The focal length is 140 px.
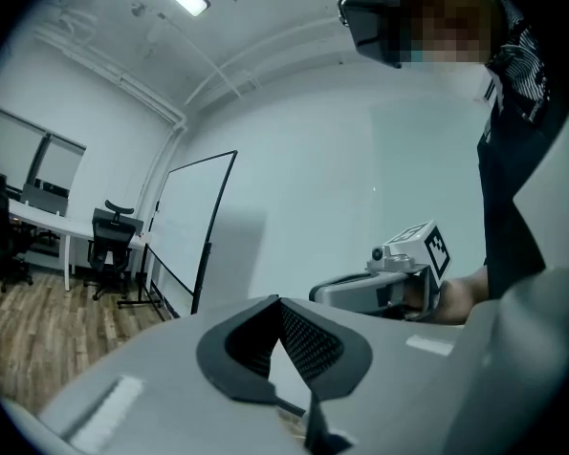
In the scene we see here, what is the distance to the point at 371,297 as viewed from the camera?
12.1cm

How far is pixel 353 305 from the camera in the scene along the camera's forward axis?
0.394ft

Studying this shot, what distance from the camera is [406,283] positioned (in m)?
0.127

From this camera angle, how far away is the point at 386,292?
12.2 centimetres

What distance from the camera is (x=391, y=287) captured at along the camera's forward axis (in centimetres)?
12.3

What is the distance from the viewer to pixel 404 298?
4.87 inches

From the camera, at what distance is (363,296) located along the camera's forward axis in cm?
12.1

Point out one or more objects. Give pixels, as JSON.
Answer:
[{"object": "wheeled stand", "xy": [187, 228]}]

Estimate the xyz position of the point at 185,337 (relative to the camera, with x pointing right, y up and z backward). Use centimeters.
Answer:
(-4.7, -5.3, -5.0)

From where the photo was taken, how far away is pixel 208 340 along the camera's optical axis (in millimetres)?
52
